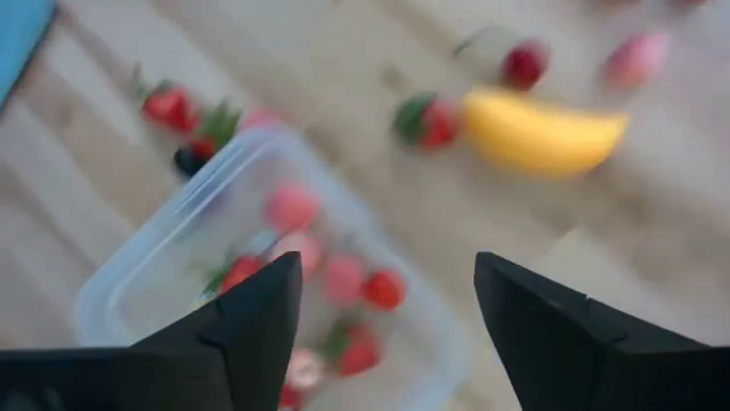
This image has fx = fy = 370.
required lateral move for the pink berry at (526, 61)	right
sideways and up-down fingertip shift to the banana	right by 4 inches / up by 1 inch
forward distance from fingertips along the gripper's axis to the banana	5 inches
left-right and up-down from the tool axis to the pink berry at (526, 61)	right by 3 inches / up by 2 inches
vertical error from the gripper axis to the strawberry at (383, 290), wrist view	down by 3 inches
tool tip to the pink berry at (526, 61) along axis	6 inches
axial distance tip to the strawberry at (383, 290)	4 inches
